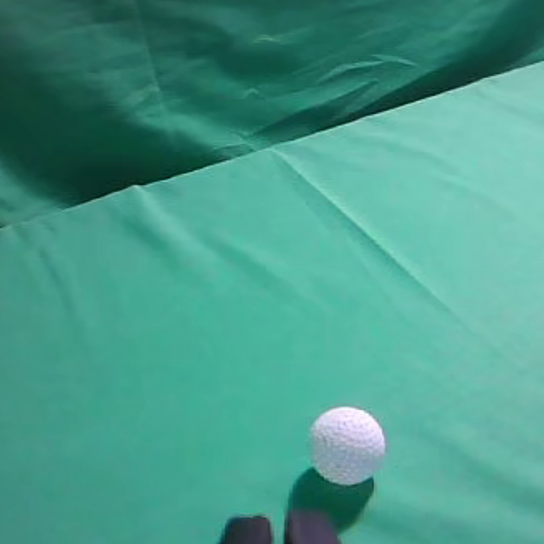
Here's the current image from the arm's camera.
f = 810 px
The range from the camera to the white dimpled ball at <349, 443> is 40.8 cm.
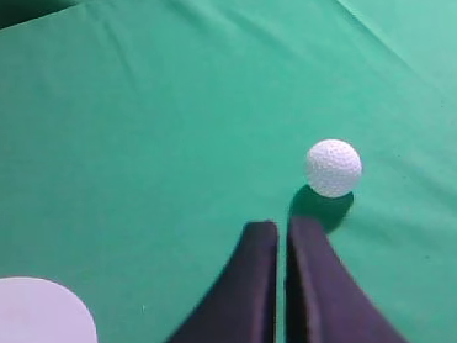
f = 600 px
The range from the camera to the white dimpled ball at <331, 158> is 40.9 cm.
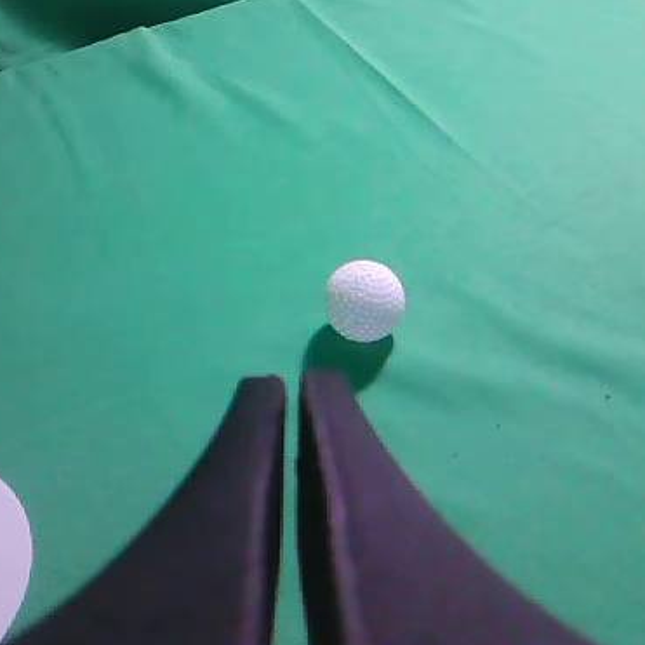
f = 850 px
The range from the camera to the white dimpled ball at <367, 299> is 40.7 cm.
